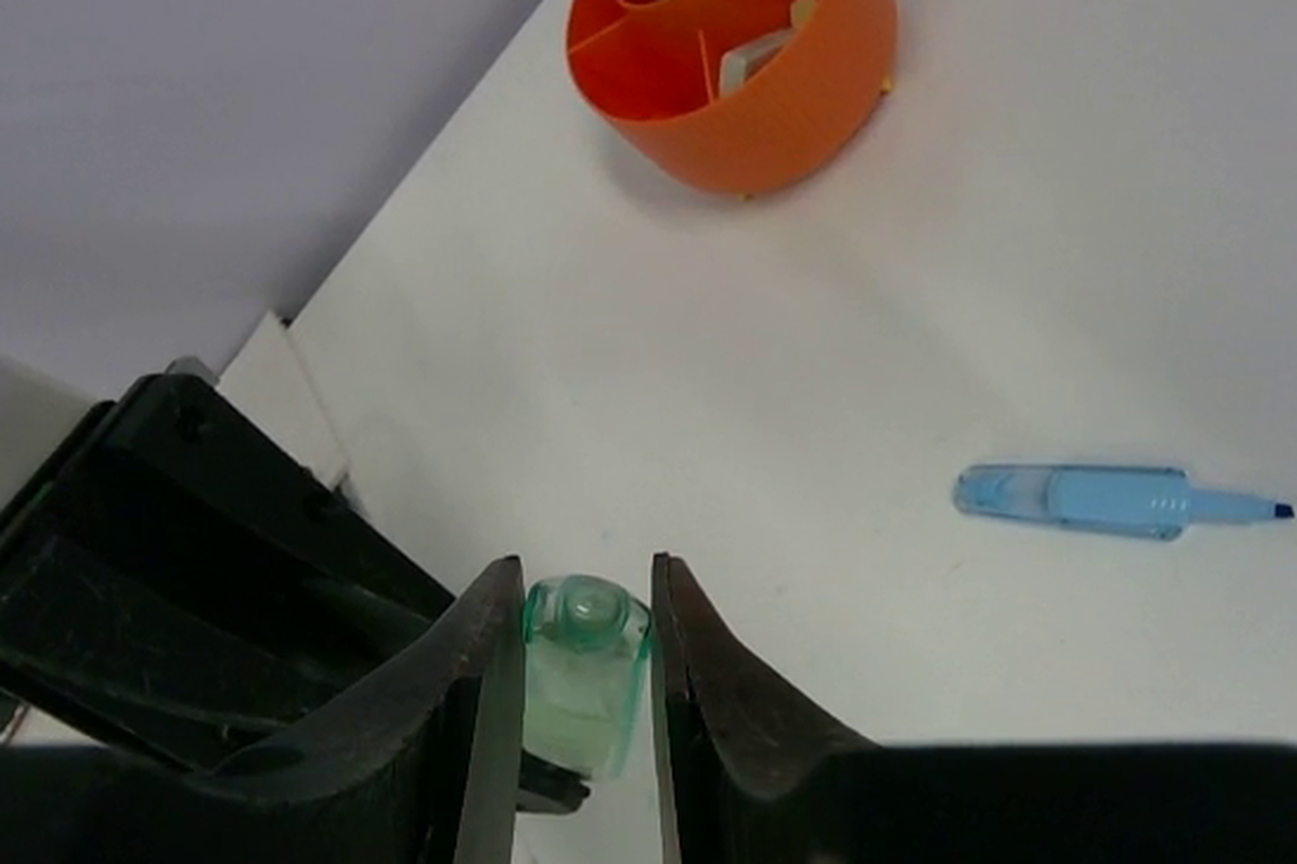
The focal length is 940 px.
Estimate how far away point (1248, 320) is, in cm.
34.7
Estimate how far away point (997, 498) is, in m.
0.38
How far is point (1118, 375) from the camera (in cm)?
36.9
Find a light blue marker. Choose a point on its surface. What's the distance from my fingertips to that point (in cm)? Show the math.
Where the fingertips would meet: at (591, 580), depth: about 14.9 cm
Light blue marker: at (1080, 498), depth: about 35.6 cm
Forward = object depth - fingertip depth = 35.6 - 14.9 = 20.7 cm
Right of the fingertips: about 17.9 cm
Down from the fingertips: about -0.4 cm
Total distance = sqrt(forward^2 + right^2 + down^2) = sqrt(20.7^2 + 17.9^2 + (-0.4)^2) = 27.4 cm
